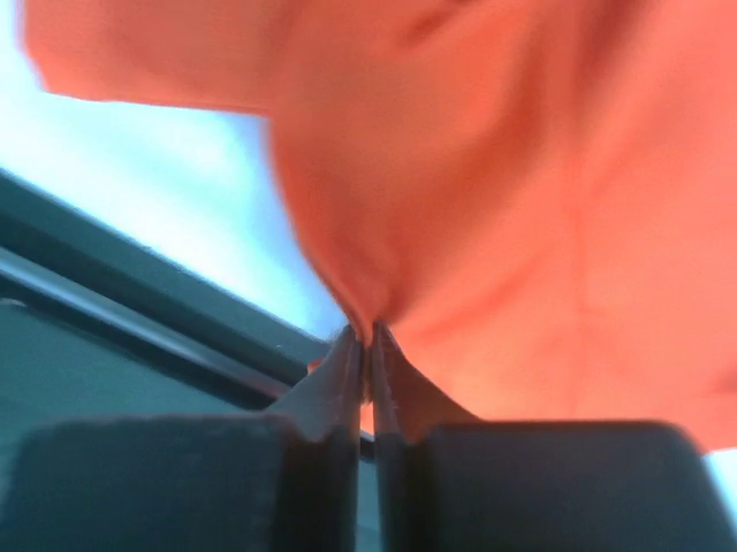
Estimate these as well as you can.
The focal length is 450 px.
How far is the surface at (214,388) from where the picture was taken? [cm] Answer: 15.9 centimetres.
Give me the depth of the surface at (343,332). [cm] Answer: 13.3 centimetres.
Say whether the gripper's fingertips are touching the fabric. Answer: Yes, the fingertips are pinching the fabric.
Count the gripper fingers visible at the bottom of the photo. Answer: Two gripper fingers
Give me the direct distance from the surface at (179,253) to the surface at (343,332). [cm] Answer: 5.4 centimetres.
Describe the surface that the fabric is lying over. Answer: A bright white surface with a dark edge
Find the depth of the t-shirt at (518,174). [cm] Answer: 12.6 centimetres.
